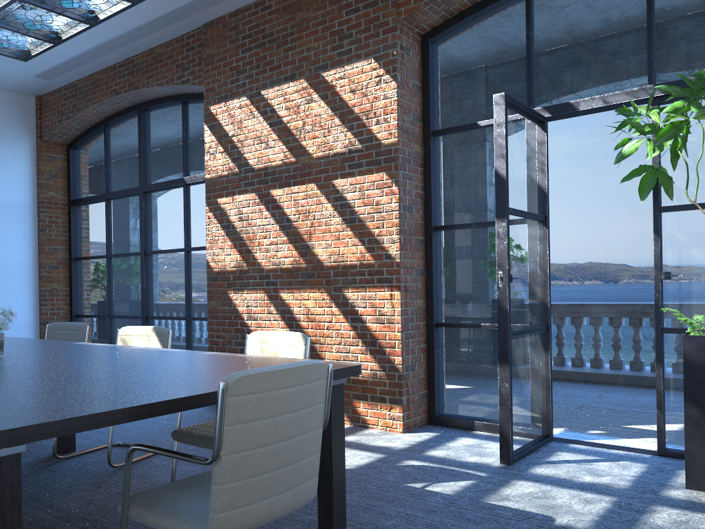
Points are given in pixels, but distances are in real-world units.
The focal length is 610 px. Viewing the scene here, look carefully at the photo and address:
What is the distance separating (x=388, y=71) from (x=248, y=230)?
2.06 meters

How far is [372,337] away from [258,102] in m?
2.60

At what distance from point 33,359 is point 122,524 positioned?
65.8 inches

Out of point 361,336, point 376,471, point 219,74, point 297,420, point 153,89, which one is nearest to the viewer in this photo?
point 297,420

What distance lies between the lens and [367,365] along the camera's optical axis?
5.17 metres

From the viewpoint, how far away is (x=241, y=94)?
6.07 metres

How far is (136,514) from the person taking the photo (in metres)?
2.23

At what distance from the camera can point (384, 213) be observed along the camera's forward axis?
504 cm

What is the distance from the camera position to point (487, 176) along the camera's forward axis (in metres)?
5.00

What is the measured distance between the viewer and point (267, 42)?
5848 mm

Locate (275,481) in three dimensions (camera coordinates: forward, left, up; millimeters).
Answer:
(2131, 268, -671)

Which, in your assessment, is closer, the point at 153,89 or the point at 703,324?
the point at 703,324

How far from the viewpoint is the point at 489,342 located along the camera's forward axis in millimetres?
4997

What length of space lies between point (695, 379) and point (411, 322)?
2188mm

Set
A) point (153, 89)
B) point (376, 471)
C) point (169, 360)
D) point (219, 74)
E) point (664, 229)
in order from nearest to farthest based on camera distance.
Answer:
point (169, 360) → point (376, 471) → point (664, 229) → point (219, 74) → point (153, 89)

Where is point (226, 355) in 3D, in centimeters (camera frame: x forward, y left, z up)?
(355, 73, -39)

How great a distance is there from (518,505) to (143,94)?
641cm

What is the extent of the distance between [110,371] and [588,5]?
413 centimetres

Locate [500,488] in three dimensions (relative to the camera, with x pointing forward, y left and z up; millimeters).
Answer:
(3577, -866, -1167)

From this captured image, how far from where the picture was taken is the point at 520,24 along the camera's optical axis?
481 centimetres

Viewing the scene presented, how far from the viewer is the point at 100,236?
8568 mm

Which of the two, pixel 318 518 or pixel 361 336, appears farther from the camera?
pixel 361 336

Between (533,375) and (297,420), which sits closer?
(297,420)
